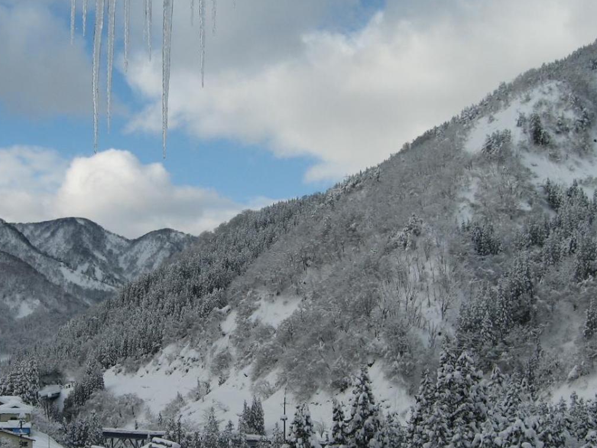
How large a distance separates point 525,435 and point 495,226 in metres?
65.8

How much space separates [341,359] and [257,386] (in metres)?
9.06

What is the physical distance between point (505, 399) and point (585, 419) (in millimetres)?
9497

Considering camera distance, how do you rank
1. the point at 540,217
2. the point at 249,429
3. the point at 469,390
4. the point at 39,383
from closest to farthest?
the point at 469,390, the point at 249,429, the point at 39,383, the point at 540,217

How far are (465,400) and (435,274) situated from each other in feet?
184

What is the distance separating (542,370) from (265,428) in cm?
2374

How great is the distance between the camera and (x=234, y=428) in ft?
196

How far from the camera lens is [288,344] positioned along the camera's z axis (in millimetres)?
75357

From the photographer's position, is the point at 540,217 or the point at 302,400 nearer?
the point at 302,400

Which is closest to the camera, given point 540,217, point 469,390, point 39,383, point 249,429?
point 469,390

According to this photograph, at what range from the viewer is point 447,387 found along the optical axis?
21.8 m

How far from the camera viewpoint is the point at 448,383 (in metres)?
21.7

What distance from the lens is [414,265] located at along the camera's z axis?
7915 cm

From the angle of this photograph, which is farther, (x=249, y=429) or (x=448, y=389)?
(x=249, y=429)

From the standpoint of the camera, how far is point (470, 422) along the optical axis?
2086 cm

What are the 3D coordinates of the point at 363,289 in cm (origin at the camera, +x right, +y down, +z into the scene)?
(711, 730, 7759)

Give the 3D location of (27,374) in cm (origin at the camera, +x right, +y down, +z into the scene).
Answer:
(-2650, 1474, 6515)

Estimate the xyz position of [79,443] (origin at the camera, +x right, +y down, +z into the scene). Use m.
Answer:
(-15.76, 15.83, 48.23)

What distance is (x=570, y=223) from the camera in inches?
2998

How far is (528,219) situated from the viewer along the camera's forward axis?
8189cm

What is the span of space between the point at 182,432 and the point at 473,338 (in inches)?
1054

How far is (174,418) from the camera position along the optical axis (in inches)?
2612

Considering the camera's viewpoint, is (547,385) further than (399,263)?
No
